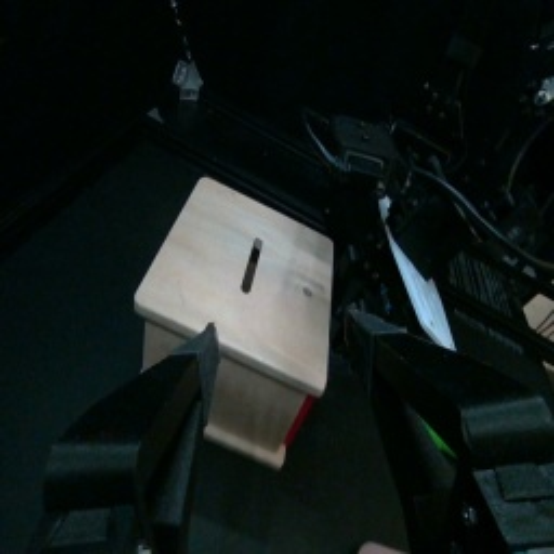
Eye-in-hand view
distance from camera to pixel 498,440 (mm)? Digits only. 72
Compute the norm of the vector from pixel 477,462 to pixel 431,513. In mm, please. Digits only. 36
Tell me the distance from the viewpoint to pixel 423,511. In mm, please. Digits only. 99
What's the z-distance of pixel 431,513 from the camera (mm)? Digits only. 99
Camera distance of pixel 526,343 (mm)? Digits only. 597
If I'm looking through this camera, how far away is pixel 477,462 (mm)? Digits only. 71
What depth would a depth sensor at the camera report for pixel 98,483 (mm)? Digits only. 68
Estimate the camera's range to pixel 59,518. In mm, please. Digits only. 68
